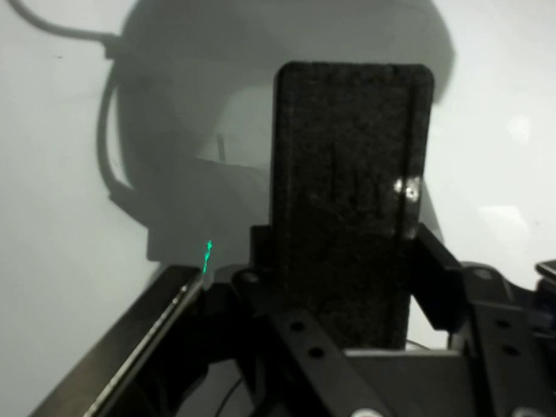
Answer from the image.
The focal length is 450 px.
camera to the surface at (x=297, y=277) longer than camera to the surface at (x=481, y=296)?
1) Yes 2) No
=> 1) Yes
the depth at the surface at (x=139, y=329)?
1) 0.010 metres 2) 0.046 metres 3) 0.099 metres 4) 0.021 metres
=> 3) 0.099 metres
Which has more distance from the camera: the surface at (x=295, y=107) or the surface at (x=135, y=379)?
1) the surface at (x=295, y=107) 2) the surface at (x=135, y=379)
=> 1) the surface at (x=295, y=107)
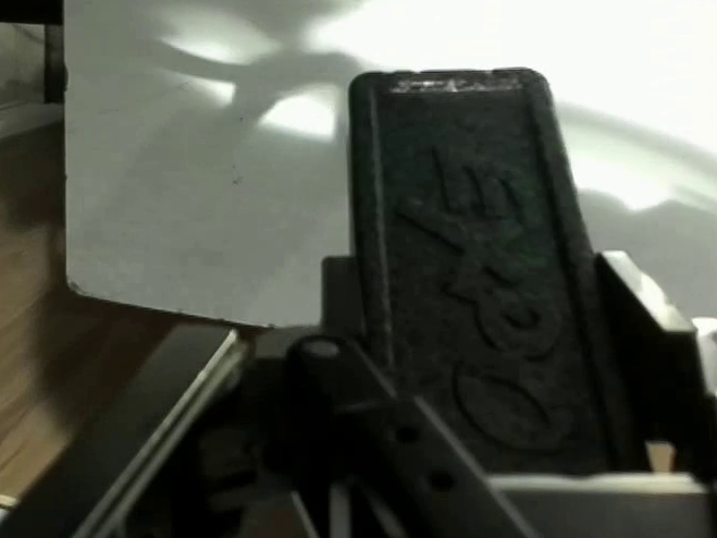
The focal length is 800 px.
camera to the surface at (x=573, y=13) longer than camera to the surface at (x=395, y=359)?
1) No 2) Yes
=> 2) Yes
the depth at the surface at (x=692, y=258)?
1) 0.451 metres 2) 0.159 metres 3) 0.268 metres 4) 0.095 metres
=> 3) 0.268 metres
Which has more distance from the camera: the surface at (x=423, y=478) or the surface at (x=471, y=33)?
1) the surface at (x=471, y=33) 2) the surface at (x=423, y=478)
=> 1) the surface at (x=471, y=33)
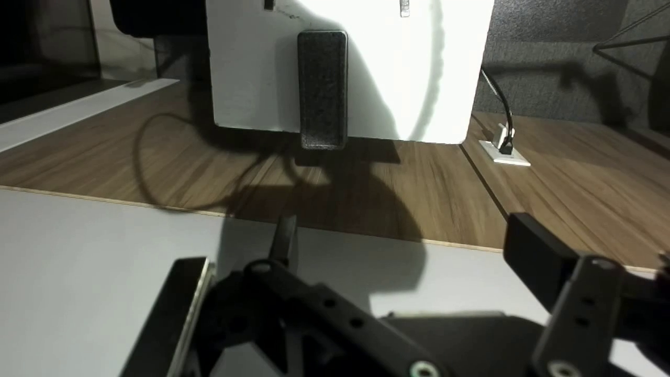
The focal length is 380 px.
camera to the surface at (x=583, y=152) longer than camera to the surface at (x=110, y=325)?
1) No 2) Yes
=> 2) Yes
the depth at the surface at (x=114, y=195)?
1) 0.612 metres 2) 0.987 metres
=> 1) 0.612 metres
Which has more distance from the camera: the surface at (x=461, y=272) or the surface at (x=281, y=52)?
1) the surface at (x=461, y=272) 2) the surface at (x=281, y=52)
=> 1) the surface at (x=461, y=272)
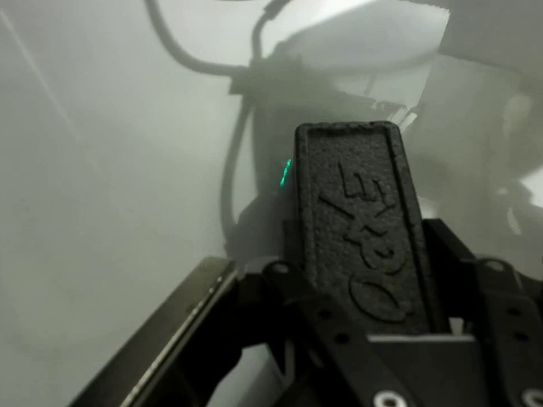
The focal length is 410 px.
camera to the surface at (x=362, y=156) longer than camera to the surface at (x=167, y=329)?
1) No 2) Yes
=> 2) Yes
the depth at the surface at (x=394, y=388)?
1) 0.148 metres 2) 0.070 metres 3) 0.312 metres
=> 2) 0.070 metres
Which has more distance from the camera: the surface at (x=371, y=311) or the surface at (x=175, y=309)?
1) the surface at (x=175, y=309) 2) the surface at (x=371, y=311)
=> 2) the surface at (x=371, y=311)
